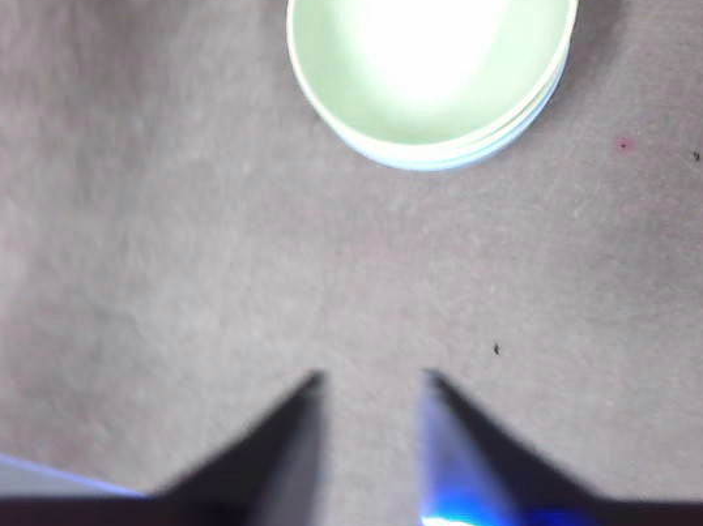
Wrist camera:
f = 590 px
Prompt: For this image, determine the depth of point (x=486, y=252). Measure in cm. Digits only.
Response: 33.9

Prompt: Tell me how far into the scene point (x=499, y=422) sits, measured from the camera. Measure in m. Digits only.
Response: 0.323

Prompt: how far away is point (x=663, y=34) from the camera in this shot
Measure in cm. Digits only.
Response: 32.7

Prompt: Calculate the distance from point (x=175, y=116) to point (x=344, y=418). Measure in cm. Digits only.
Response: 23.2

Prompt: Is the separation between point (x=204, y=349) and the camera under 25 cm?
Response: No

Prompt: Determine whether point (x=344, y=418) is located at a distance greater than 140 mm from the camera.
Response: Yes

